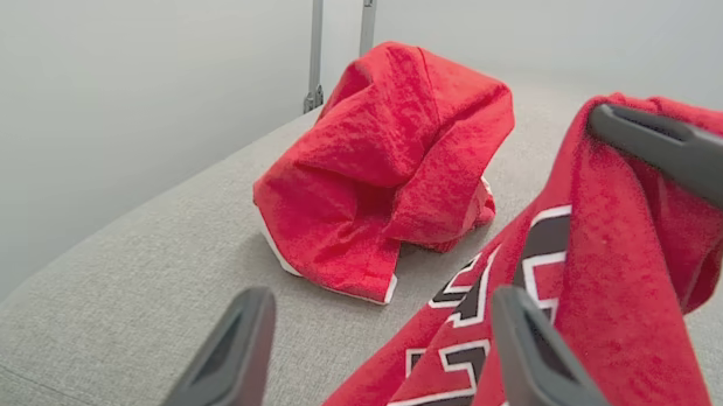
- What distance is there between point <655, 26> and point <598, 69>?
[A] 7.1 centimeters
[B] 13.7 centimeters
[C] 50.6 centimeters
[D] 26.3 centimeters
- [B] 13.7 centimeters
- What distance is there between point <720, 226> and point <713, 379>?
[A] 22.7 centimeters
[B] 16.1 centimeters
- [A] 22.7 centimeters
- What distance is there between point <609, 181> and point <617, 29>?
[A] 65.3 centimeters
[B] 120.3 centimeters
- [B] 120.3 centimeters
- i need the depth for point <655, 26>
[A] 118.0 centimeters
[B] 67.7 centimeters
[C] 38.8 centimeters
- [A] 118.0 centimeters
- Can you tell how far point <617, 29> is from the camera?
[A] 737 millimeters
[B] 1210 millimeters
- [B] 1210 millimeters
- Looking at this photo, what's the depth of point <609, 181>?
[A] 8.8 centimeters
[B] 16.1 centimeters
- [B] 16.1 centimeters
